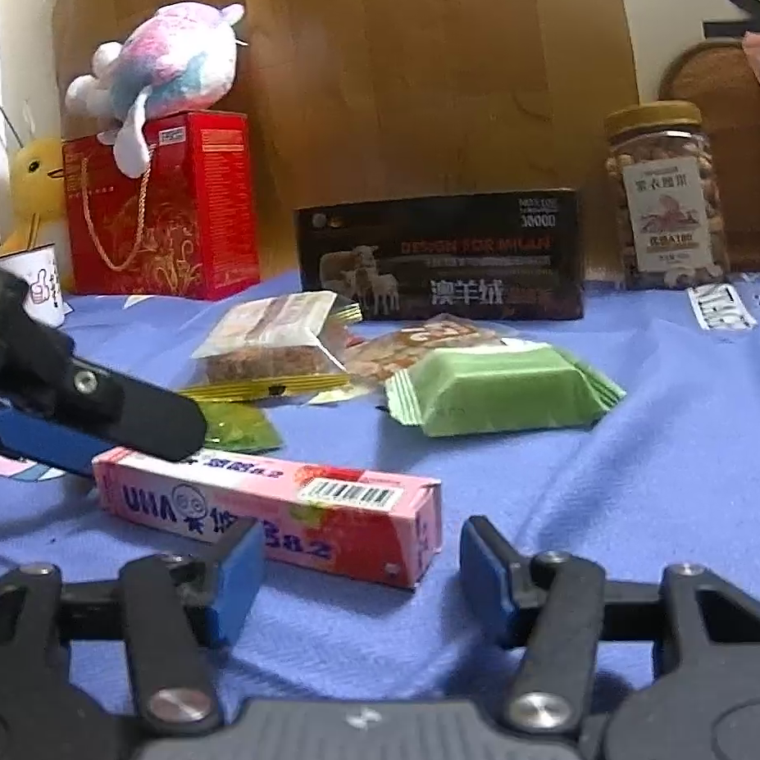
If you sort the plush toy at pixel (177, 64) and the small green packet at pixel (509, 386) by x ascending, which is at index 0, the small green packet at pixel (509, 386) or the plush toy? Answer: the plush toy
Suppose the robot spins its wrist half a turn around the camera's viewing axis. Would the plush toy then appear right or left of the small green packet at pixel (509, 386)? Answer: right
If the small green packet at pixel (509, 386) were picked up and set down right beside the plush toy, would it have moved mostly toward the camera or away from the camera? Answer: away from the camera
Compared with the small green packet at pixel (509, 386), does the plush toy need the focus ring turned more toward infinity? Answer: yes
